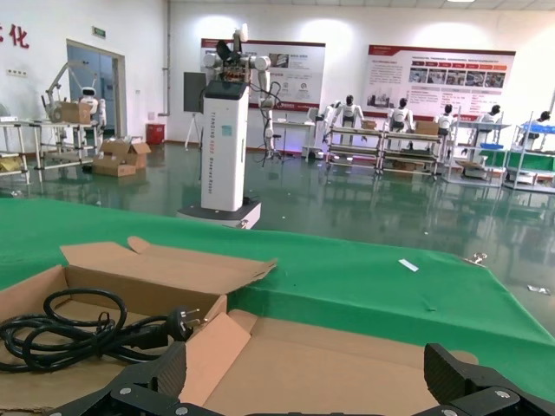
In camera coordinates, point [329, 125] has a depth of 592 centimeters.
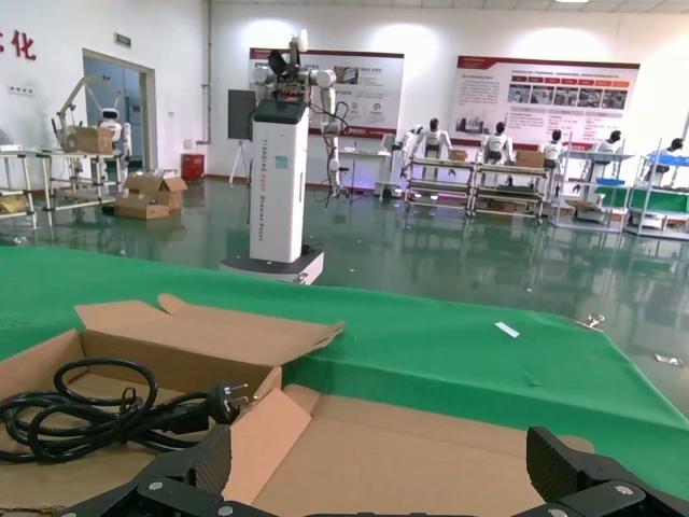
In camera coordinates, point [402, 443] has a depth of 40 centimeters.
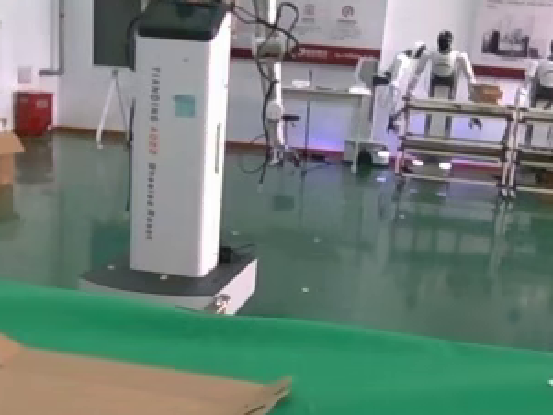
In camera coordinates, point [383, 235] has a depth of 443 centimeters.
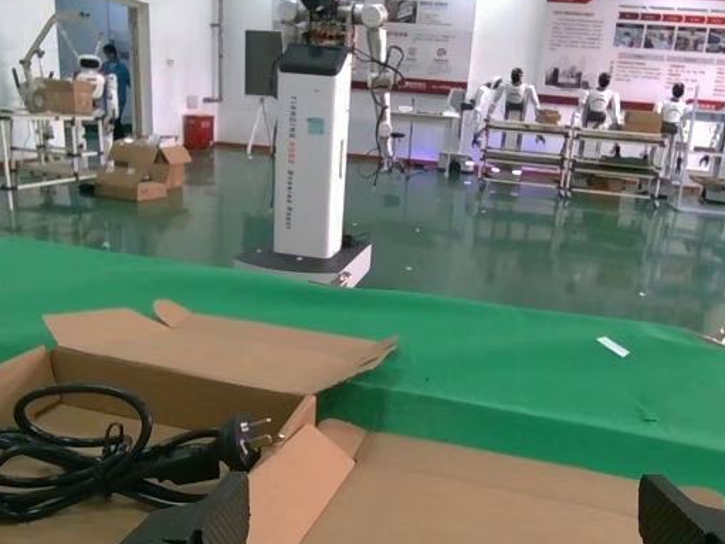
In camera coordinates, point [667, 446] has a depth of 45 centimeters.
